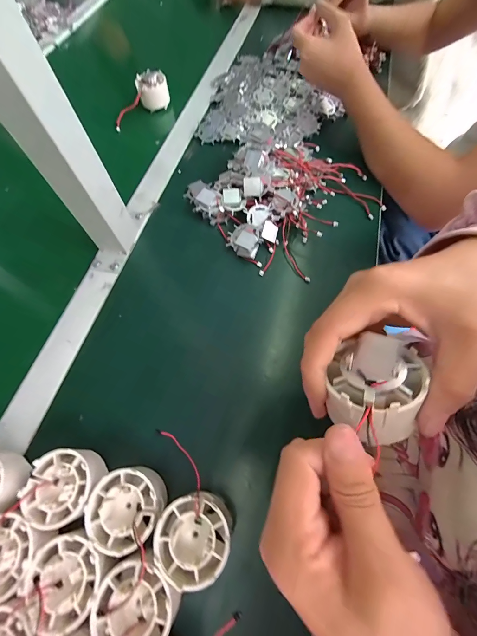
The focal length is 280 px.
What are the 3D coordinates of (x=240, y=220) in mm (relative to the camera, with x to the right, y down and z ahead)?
(2, -124, 353)

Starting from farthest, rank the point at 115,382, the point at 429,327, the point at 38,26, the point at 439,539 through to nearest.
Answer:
the point at 38,26
the point at 115,382
the point at 439,539
the point at 429,327

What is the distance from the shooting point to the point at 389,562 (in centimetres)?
9.9

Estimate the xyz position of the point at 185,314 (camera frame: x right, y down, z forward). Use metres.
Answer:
(-0.082, -0.006, 0.431)

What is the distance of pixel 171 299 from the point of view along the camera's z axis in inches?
16.51

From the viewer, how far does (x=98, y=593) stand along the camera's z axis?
0.18 m

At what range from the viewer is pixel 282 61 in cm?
51.9

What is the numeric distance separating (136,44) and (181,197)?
63.07 inches

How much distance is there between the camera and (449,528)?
0.621ft

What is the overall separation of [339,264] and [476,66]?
0.73 metres

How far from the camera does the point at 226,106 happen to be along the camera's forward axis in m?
0.45

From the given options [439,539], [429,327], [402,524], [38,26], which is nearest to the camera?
[429,327]

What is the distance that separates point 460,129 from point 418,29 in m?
0.41

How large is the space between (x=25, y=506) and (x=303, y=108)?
575 millimetres

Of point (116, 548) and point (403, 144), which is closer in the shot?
point (116, 548)

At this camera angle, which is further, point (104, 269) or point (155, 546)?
point (104, 269)

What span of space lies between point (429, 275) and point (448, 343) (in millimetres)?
38

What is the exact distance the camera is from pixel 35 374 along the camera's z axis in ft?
0.94

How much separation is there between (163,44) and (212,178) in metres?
1.54

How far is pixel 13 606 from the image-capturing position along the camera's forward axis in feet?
0.60

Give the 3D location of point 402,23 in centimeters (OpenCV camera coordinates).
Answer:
(29.9, -53.7, 50.4)

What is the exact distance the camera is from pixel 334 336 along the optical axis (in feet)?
0.48

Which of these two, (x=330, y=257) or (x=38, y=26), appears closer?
(x=330, y=257)
